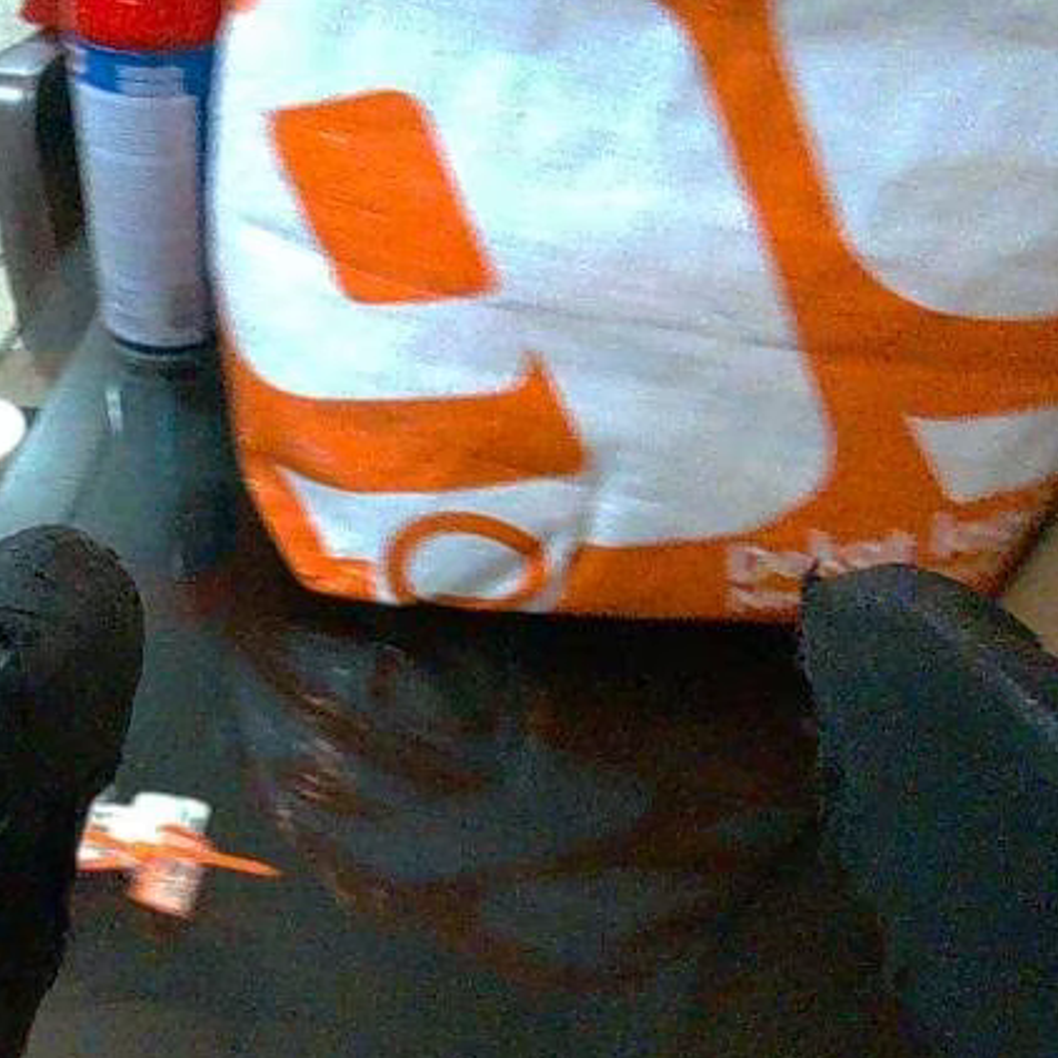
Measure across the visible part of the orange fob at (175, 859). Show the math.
True span ≈ 3.5 cm
Edges: (147, 909), (206, 805)
Apparent span = √((206 − 147)² + (909 − 805)²) = 120 px
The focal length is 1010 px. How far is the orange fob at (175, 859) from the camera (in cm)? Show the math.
Depth = focal length × true span ÷ apparent span = 1010 × 3.5 ÷ 120 = 29.5 cm
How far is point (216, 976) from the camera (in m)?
0.284
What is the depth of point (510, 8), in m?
0.244
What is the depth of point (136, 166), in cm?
42.0
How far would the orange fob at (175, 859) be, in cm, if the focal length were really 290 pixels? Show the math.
Depth = focal length × true span ÷ apparent span = 290 × 3.5 ÷ 120 = 8.5 cm
